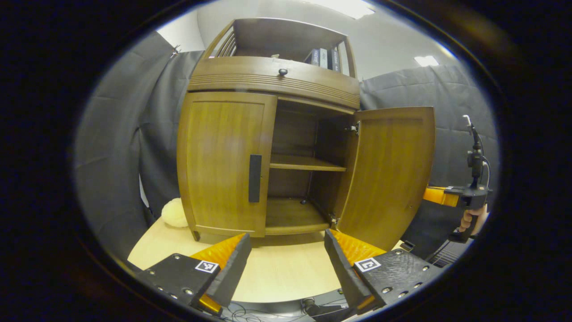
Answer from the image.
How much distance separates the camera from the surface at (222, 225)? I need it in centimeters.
Looks like 43.9 cm.
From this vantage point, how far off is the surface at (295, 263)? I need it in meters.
Depth: 0.452 m.
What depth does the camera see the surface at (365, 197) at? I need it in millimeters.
It's 422 mm away.
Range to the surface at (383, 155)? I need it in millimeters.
The depth is 360 mm.
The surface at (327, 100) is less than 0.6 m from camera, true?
Yep.
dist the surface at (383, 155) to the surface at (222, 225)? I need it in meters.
About 0.601 m, straight-line.
